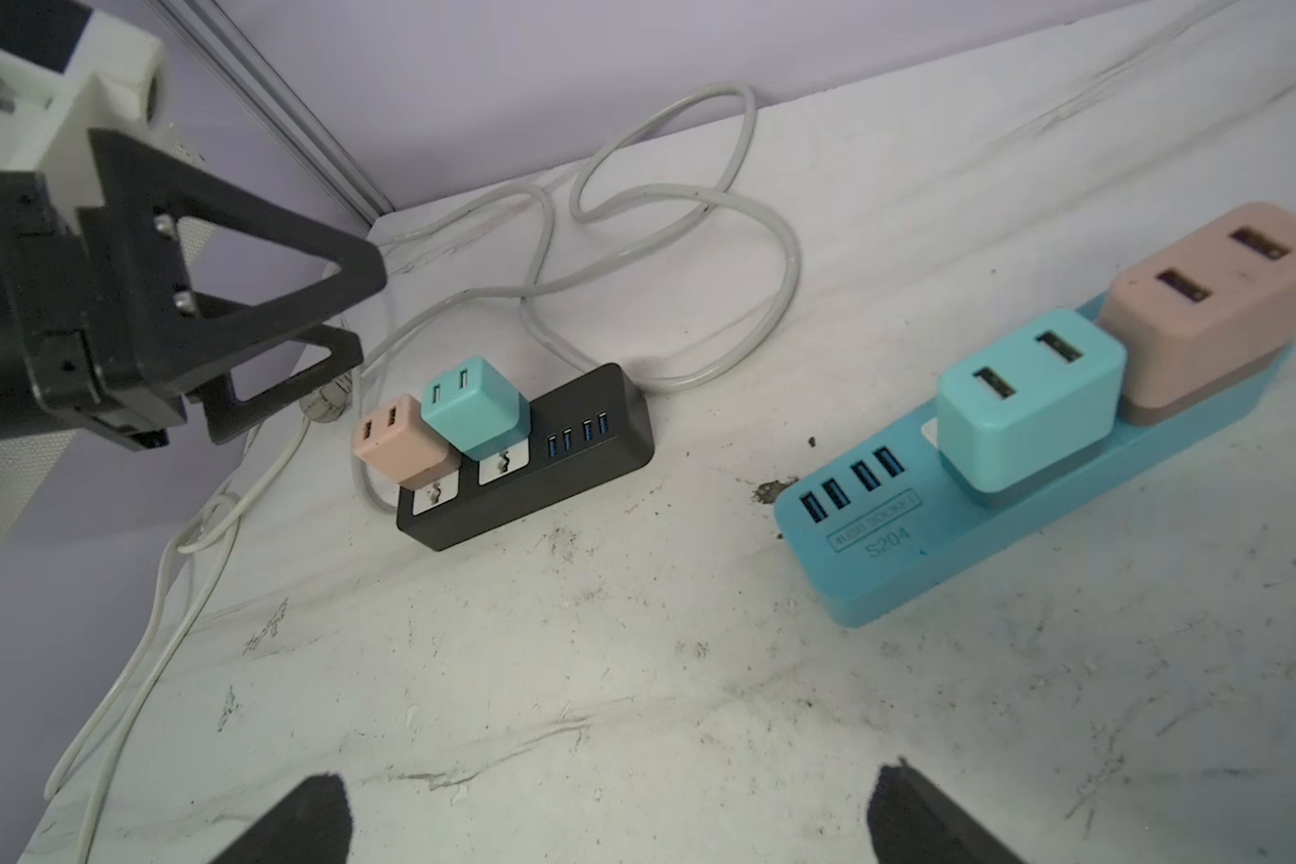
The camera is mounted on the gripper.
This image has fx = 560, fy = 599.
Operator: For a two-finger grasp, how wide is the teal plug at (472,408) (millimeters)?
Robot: Somewhere near 51mm.
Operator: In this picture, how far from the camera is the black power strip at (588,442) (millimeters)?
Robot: That's 289mm.
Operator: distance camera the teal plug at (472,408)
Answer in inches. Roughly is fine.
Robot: Maybe 11in.
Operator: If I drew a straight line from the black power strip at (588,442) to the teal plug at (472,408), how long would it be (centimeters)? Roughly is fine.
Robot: The distance is about 6cm.
